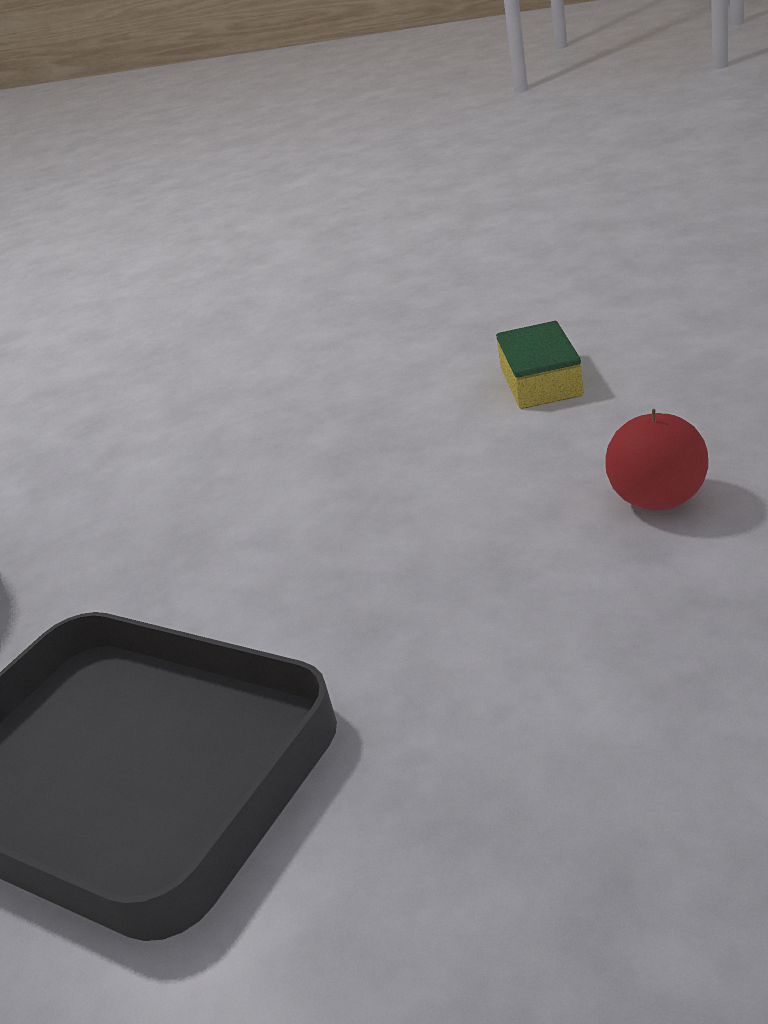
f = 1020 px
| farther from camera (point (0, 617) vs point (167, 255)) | point (167, 255) |
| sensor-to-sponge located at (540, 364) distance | 93.9 cm |
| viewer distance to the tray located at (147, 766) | 65.3 cm |
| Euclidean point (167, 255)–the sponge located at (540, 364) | 83.5 cm |
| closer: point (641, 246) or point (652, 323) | point (652, 323) |
